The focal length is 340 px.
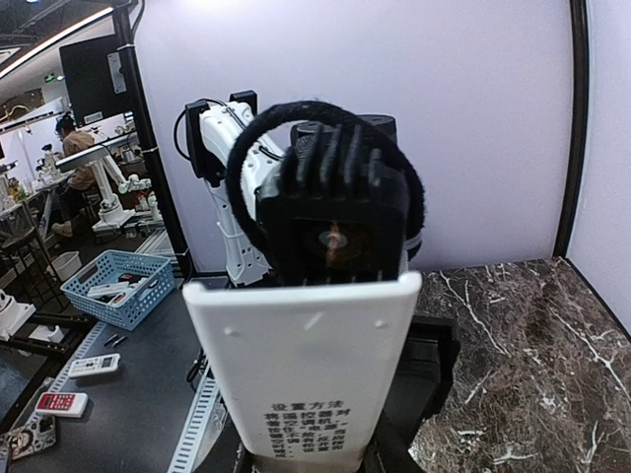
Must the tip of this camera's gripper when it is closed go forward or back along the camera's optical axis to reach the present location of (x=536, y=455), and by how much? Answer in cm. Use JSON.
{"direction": "forward", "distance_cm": 23.2}

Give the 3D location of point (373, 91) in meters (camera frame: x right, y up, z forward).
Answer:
(0.135, 0.296, 0.633)

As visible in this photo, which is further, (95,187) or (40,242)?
(95,187)

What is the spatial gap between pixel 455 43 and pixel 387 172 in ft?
2.235

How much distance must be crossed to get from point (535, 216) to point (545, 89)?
31.6 centimetres

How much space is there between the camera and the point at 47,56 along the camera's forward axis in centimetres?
279.6

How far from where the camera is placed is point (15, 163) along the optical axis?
2.627 m

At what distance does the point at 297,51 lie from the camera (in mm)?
606

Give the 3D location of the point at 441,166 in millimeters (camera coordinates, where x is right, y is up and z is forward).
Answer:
(296, 156, 692)

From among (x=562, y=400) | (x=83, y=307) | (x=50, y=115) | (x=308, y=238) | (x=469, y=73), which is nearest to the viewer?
(x=308, y=238)

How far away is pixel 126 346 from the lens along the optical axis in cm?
65.4

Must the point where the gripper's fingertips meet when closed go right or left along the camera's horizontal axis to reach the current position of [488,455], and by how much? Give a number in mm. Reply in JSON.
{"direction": "right", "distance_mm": 251}

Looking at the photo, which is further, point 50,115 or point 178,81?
point 50,115

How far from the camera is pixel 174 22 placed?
0.585 meters

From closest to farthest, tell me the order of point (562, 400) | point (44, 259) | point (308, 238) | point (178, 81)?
point (308, 238) < point (562, 400) < point (178, 81) < point (44, 259)

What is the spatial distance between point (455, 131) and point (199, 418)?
74.2 cm

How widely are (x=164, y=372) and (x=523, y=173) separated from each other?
2.934ft

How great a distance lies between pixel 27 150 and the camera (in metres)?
2.742

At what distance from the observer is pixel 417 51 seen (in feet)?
1.914

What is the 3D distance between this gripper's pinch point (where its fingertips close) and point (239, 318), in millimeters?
65

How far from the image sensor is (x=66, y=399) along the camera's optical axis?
49.8 cm

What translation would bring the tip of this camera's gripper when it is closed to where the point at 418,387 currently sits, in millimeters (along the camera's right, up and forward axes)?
(41, -3, 17)

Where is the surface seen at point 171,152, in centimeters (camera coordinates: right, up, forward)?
(-31.8, 20.0, 73.6)

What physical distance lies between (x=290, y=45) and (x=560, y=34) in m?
0.610

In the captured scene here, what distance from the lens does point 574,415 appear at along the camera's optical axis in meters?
0.355

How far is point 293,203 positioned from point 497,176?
769 millimetres
